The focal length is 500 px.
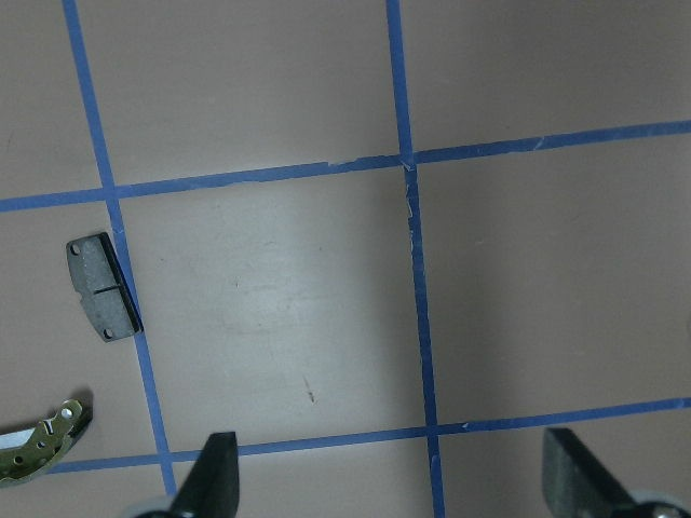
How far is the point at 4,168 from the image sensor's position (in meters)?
0.40

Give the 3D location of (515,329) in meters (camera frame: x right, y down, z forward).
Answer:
(0.142, 0.058, 0.426)

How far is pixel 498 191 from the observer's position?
40.2cm

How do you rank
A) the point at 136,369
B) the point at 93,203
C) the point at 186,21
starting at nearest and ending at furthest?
1. the point at 186,21
2. the point at 93,203
3. the point at 136,369

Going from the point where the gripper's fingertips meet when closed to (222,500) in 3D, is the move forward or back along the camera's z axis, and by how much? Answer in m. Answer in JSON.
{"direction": "back", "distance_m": 0.031}

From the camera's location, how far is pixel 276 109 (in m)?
0.39

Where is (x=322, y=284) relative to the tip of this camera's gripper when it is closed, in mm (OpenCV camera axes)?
(-34, -38, 257)

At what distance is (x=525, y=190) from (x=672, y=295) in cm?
15.7

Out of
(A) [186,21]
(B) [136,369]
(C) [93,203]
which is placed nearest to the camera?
(A) [186,21]

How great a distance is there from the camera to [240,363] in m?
0.43

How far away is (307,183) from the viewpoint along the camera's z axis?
400 mm

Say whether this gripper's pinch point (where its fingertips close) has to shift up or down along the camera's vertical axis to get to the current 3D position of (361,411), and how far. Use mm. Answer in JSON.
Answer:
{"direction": "down", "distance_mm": 75}

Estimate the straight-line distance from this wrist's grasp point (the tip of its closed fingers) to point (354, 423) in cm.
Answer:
29.7

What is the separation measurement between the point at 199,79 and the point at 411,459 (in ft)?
1.21

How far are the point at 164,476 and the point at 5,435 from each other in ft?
0.45

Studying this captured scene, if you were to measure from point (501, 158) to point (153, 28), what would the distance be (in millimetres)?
284

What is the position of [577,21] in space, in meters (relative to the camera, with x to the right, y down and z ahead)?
(0.172, -0.181, 0.375)

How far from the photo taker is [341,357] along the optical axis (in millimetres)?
431

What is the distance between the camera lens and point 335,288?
41.8 centimetres

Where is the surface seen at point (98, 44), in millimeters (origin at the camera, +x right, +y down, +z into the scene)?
(-189, -164, 379)

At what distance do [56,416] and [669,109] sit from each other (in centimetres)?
55.9

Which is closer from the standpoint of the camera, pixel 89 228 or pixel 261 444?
pixel 89 228

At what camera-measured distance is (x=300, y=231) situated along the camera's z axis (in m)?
0.41

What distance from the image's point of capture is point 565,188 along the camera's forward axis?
401mm

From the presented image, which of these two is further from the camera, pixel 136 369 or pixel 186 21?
pixel 136 369

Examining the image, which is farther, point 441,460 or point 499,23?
point 441,460

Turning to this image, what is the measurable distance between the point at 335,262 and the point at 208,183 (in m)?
0.12
